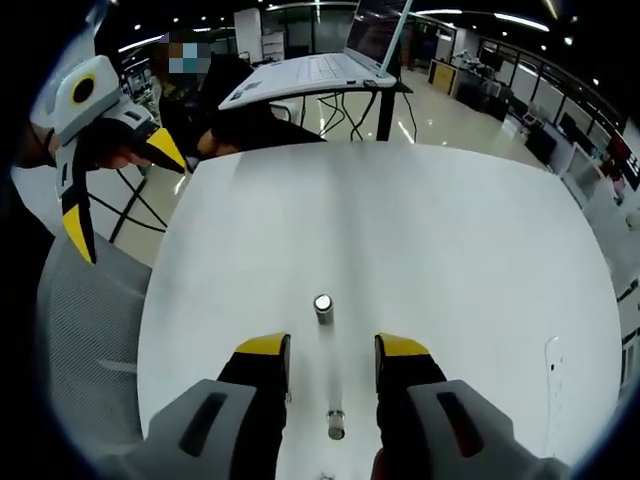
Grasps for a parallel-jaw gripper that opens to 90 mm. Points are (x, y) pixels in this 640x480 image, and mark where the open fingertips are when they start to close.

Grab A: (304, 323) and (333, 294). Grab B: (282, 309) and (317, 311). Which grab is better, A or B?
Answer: A

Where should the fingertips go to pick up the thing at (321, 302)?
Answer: [[304, 315], [344, 310]]

